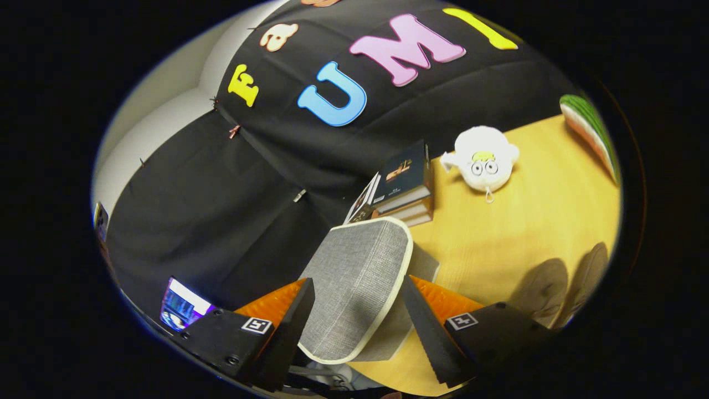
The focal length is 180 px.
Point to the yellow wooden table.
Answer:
(514, 244)

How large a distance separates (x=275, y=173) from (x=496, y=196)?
4.119 ft

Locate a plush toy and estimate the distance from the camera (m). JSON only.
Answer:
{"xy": [487, 161], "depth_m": 0.317}

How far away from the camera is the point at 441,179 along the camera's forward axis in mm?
555

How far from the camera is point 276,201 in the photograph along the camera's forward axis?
111.2 cm

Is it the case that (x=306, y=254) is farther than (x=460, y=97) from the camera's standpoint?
Yes

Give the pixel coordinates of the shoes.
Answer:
[560, 291]

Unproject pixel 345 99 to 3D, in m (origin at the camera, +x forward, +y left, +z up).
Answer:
(0.661, 0.058, 0.535)

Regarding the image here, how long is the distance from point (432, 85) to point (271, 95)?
84.1 cm

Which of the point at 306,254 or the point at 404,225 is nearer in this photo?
the point at 404,225

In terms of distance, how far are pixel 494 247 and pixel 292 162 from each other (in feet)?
3.853

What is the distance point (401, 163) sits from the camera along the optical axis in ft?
1.884

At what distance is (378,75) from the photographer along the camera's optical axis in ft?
1.709

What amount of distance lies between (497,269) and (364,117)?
0.773m

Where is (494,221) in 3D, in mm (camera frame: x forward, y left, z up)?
(302, -283, -36)

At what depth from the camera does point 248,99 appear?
2.685 ft

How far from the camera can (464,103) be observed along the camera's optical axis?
47.4 cm

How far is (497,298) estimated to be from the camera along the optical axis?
18.9 cm

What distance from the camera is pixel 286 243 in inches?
41.55

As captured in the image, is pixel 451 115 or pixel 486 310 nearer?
pixel 486 310
